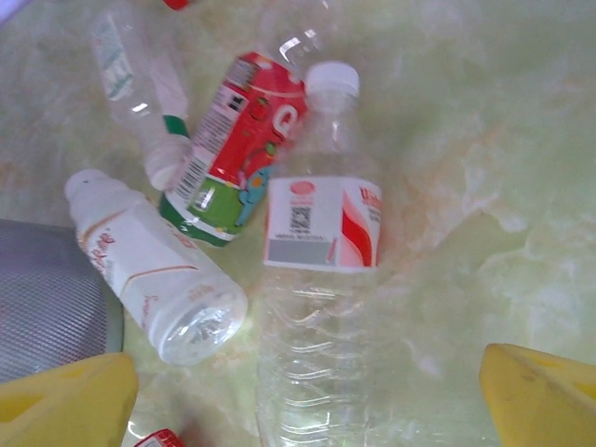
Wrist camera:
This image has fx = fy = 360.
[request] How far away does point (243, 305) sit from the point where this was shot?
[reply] Somewhere near 10.3 in.
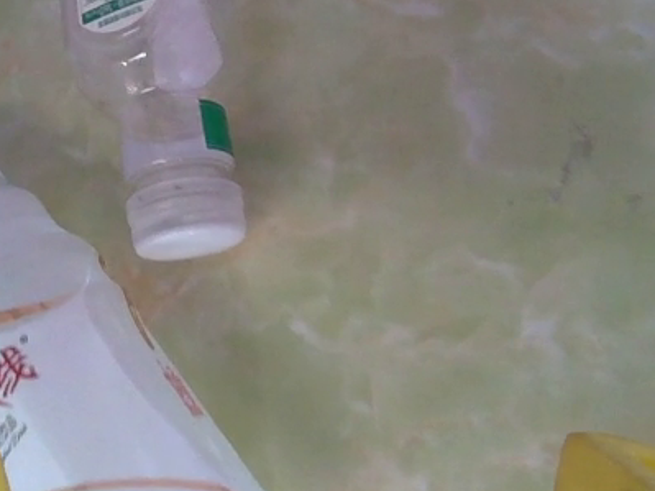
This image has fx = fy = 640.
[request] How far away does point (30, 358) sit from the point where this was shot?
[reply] Somewhere near 7.4 in.
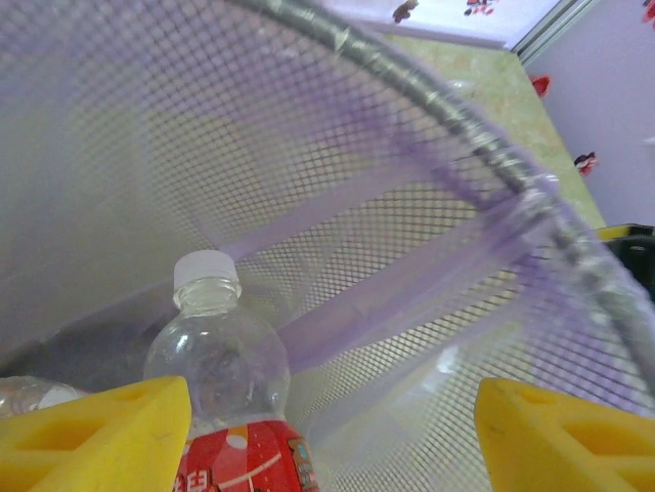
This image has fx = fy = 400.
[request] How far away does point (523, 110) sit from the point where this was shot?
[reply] Somewhere near 26.3 in.
